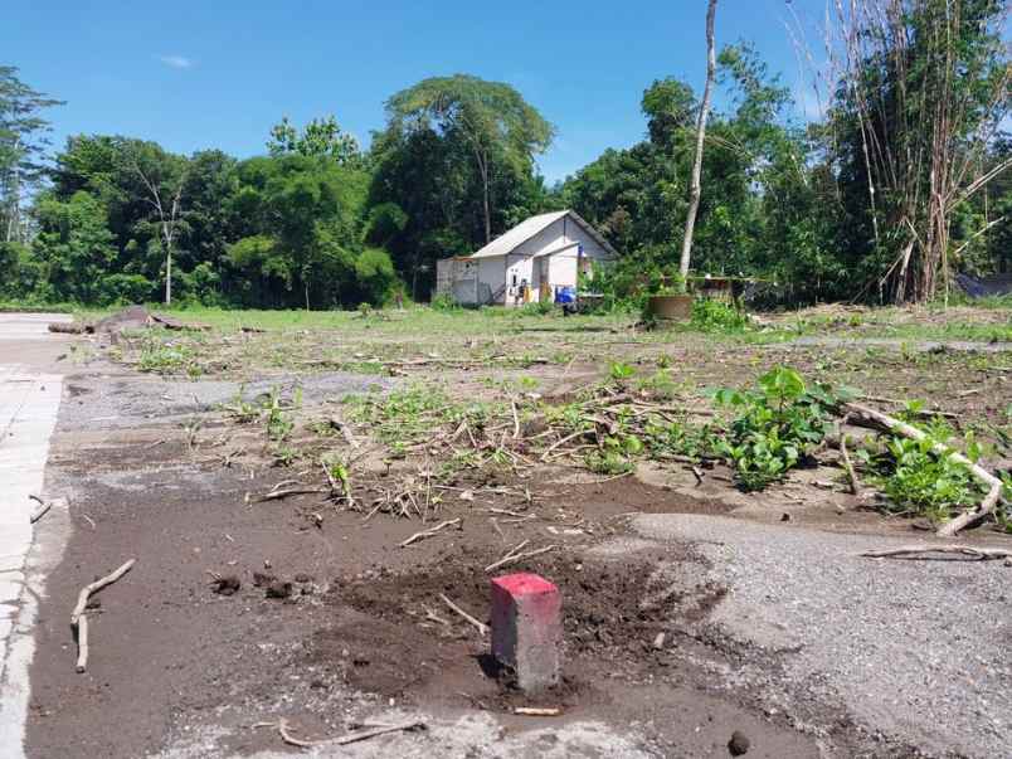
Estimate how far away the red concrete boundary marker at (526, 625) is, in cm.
235.2
